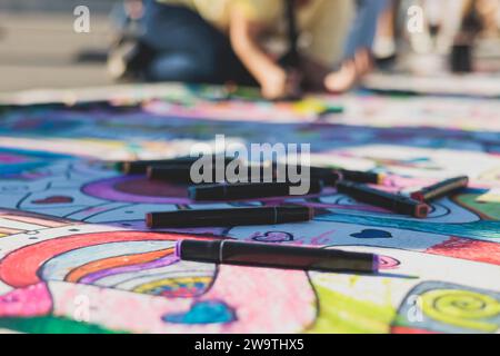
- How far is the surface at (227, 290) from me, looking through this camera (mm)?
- About 800 mm.
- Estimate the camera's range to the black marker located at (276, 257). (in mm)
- About 827 mm.
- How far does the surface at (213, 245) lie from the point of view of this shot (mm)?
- About 842 mm.
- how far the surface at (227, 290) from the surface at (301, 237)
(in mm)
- About 136 mm.
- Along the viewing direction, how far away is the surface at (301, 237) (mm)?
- About 920 mm.
